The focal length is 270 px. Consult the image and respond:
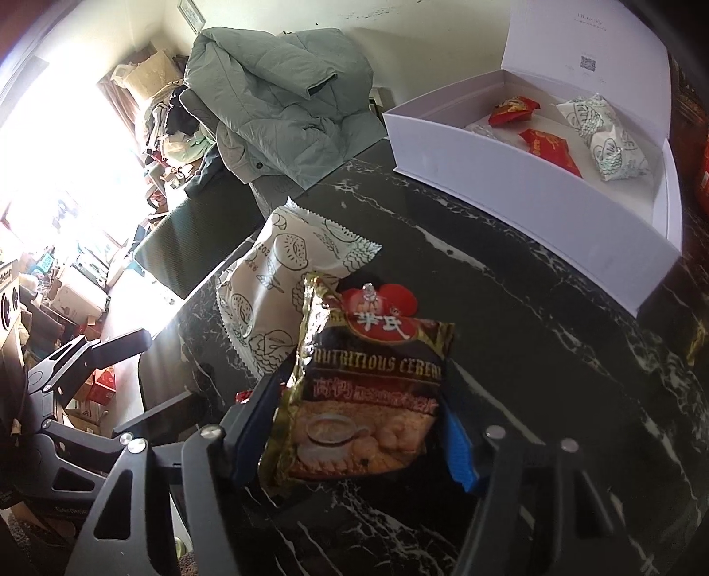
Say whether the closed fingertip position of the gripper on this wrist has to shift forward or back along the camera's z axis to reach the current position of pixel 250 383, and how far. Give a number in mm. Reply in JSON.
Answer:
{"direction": "forward", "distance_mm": 33}

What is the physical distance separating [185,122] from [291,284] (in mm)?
2121

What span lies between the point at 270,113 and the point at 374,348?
66.7 centimetres

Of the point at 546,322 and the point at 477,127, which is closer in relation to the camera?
the point at 546,322

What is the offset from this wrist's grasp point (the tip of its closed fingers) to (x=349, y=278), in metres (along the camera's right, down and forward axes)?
(-0.003, -0.055, 0.049)

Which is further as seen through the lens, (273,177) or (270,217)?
(273,177)

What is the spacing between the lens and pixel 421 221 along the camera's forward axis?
0.602 feet

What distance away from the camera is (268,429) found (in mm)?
95

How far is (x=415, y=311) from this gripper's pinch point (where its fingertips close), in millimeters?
53

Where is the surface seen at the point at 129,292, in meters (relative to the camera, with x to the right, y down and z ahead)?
(-2.017, -0.129, 1.854)

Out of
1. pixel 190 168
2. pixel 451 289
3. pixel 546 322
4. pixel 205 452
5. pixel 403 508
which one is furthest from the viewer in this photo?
pixel 190 168

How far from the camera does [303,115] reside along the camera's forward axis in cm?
56.9

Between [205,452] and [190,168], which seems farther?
[190,168]

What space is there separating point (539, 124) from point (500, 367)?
0.290 m

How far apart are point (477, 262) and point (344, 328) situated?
10.2 centimetres

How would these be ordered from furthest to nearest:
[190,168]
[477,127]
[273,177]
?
[190,168], [273,177], [477,127]

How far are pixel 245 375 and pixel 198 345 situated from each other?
63mm

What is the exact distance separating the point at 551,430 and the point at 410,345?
87mm

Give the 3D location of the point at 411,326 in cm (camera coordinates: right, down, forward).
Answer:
(2.3, 0.8, 10.5)

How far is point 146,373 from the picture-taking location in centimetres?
20.5

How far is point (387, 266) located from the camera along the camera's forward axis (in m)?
0.174

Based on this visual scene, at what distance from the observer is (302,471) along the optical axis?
0.091 metres

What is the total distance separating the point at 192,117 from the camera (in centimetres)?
134.0

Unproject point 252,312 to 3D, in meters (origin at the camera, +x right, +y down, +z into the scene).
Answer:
(-0.056, 0.003, 0.146)

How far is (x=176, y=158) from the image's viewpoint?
142.2 centimetres

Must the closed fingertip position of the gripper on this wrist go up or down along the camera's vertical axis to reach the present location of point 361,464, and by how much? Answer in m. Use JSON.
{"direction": "down", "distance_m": 0.023}

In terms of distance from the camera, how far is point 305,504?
0.375ft
